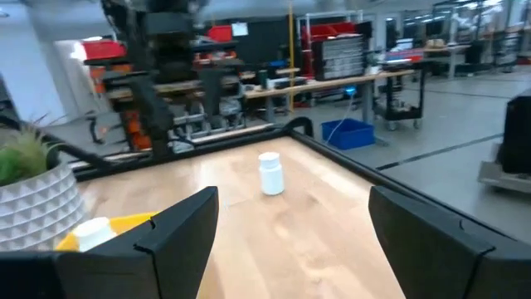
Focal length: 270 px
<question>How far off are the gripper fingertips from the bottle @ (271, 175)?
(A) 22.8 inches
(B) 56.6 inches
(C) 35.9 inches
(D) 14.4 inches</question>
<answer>(D) 14.4 inches</answer>
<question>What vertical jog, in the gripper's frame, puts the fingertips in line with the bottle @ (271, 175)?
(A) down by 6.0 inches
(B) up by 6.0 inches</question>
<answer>(A) down by 6.0 inches</answer>
